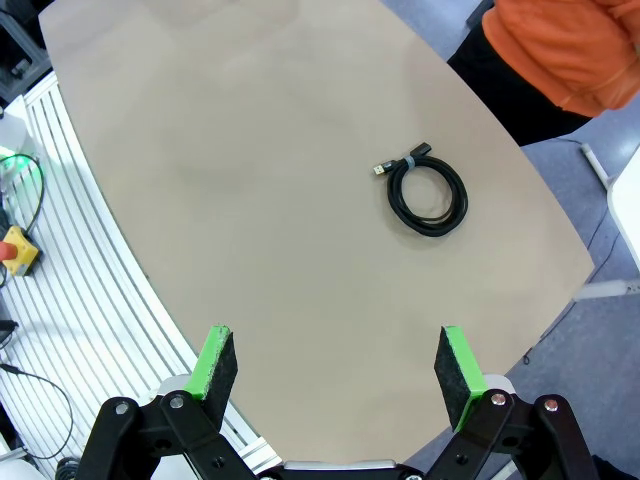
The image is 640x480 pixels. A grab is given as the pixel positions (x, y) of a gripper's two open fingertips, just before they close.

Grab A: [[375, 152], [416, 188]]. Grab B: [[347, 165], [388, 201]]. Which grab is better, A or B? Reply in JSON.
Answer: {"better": "A", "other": "finger_hits_object"}

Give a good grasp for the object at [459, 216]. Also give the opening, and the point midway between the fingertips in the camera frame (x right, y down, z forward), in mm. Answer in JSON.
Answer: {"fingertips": [[386, 216], [409, 202]], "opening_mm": 42, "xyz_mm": [108, -56, 506]}

